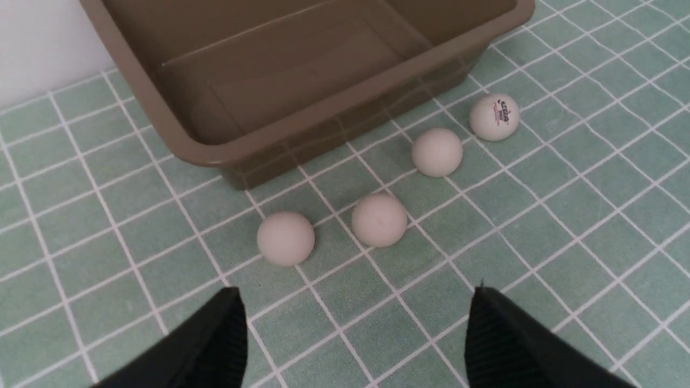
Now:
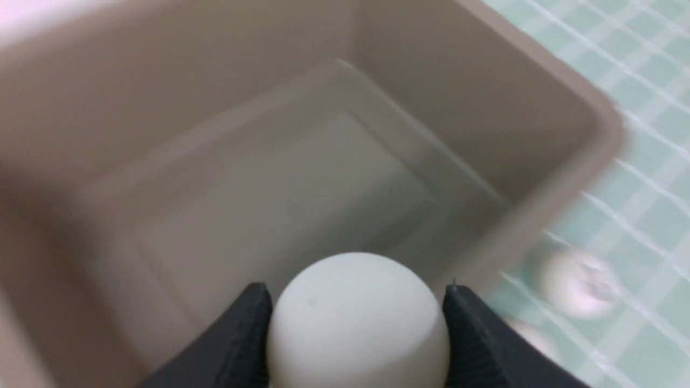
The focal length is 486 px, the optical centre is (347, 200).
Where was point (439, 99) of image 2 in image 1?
out of view
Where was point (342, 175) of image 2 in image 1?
[347, 54]
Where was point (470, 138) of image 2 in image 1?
[441, 28]
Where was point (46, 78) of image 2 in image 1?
out of view
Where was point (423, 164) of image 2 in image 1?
[409, 51]
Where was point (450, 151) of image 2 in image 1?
[430, 44]
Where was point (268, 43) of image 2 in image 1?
out of view
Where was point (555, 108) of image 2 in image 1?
out of view
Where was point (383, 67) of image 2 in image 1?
out of view
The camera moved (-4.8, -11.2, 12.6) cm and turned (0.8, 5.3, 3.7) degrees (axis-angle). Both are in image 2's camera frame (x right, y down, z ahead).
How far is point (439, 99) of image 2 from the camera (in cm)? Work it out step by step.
Same point in image 1: out of view, so can't triangulate
Depth by eye ~ 32.7 cm
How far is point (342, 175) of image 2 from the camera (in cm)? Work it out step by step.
Same point in image 1: (347, 54)
Lens distortion: small
With the camera's turn undone = (347, 54) rotated by (-0.8, -5.3, -3.7) degrees = (293, 62)
Disparity in y = 62 - 175 = -113 px
Pixels from centre = 62 - 200 = -138 px
Depth = (focal length * move down - pixels from centre * move ahead) / disparity = (486 * (-11.2) - (-138) * 12.6) / (-113) = (-5443.2 - (-1738.8)) / (-113) = -3704.4 / (-113) = 32.8 cm
